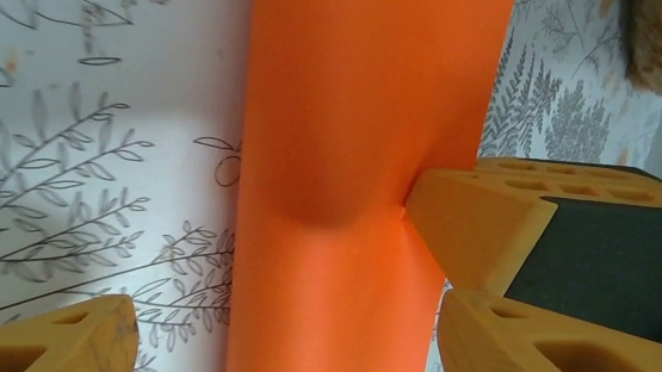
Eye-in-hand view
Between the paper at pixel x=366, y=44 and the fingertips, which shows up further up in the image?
the paper at pixel x=366, y=44
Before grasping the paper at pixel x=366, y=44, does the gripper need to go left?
no
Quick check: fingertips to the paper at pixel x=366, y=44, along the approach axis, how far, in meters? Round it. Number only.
0.04
